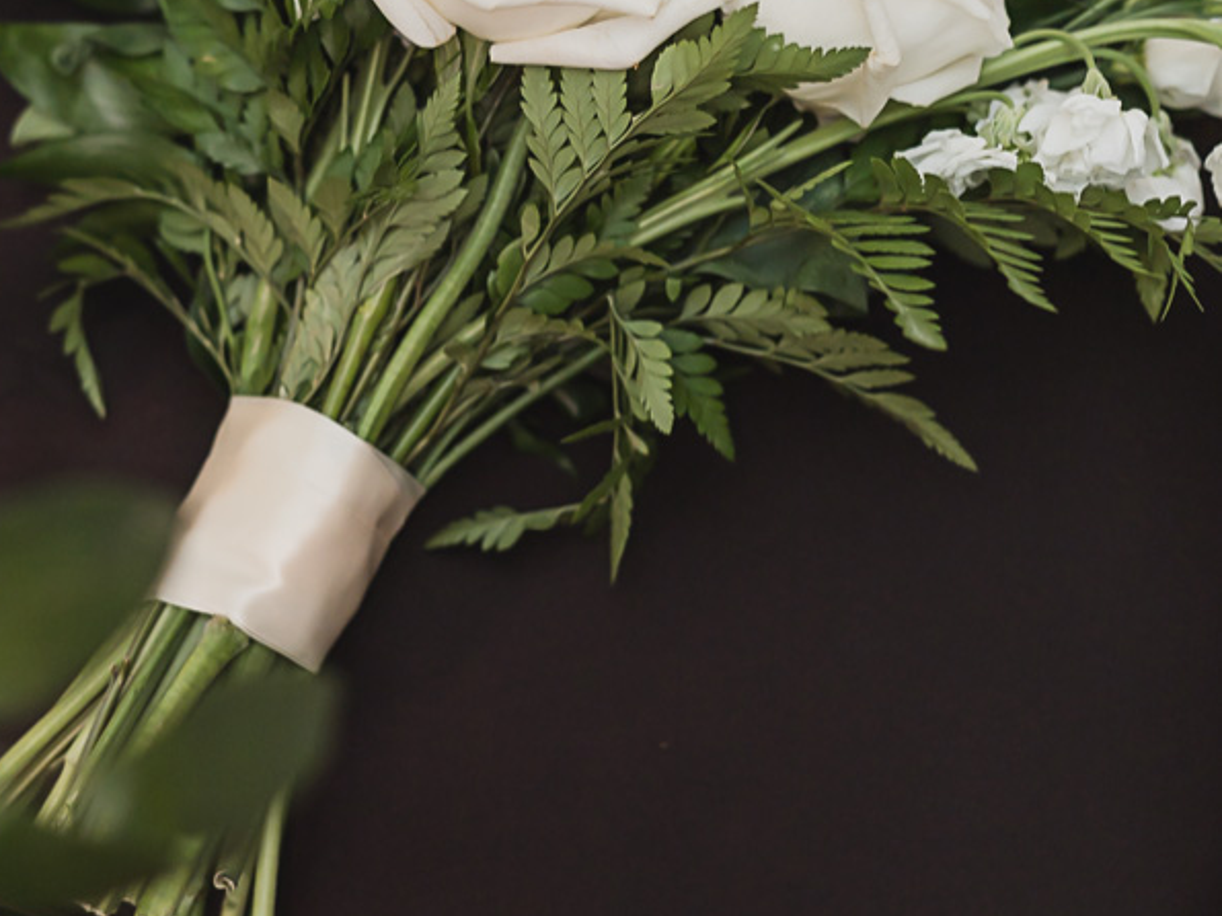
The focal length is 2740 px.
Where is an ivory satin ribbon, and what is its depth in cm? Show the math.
Location: (284, 528)
Edge pixels: (243, 629), (327, 415)
Apparent size = √((327 − 243)² + (629 − 415)²) = 230 px
Real size ≈ 5.7 cm
Depth = focal length × real size / apparent size = 2740 × 5.7 / 230 = 67.9 cm
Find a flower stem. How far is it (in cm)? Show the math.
Location: (448, 288)
Edge pixels: (362, 440), (522, 128)
Apparent size = √((522 − 362)² + (440 − 128)²) = 351 px
Real size ≈ 8.8 cm
Depth = focal length × real size / apparent size = 2740 × 8.8 / 351 = 68.7 cm
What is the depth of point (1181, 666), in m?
0.74
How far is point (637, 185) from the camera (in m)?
0.68
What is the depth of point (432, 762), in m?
0.73
